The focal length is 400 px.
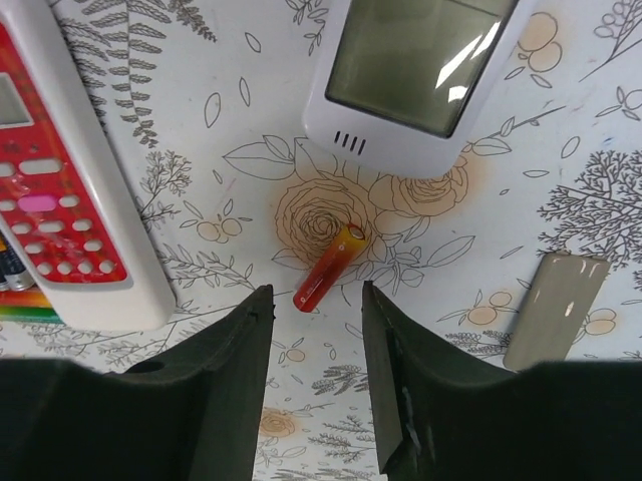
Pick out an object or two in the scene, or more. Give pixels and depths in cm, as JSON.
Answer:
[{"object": "dark display", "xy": [412, 70], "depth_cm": 9.9}, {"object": "red battery", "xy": [330, 266], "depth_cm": 15.2}]

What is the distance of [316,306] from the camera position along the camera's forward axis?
0.165 metres

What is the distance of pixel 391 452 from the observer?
8.6 cm

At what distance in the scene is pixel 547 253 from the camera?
5.75 inches

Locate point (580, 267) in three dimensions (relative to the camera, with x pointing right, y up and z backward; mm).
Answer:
(95, -8, -144)

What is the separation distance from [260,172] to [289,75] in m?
0.035

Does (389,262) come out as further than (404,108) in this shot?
Yes

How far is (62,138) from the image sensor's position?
12.6 cm

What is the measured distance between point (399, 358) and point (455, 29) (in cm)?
7.8

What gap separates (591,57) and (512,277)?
7.9cm

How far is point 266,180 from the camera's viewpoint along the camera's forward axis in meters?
0.144

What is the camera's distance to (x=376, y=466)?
0.243 metres

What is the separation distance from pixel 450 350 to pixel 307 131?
69 millimetres

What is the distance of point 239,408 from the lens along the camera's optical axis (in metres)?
0.086

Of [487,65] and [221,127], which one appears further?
[221,127]

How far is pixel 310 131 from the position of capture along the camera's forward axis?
0.366 ft

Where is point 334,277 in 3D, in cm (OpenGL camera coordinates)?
(0.5, -1.3, -15.5)

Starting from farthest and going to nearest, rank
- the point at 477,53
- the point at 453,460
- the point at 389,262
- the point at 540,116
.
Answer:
the point at 389,262 > the point at 540,116 > the point at 477,53 > the point at 453,460
